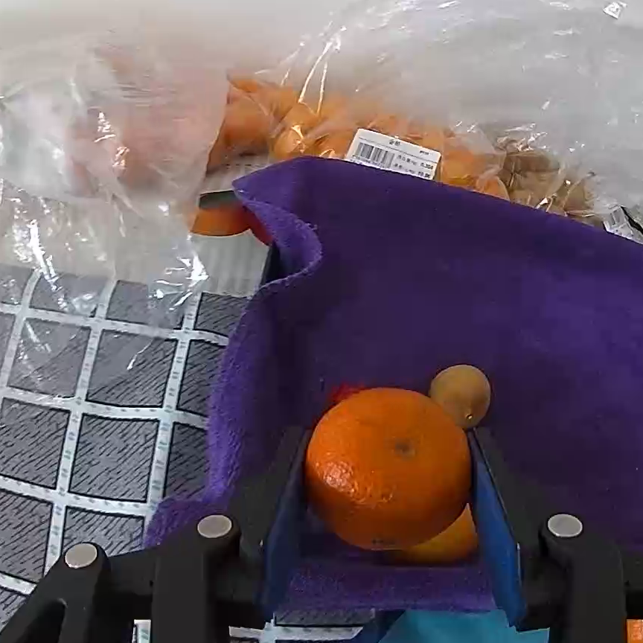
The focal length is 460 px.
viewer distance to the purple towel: 25.6 centimetres
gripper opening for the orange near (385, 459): 3.8 centimetres
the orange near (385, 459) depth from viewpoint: 9.6 centimetres
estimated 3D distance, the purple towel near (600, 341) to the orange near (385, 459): 20.6 centimetres
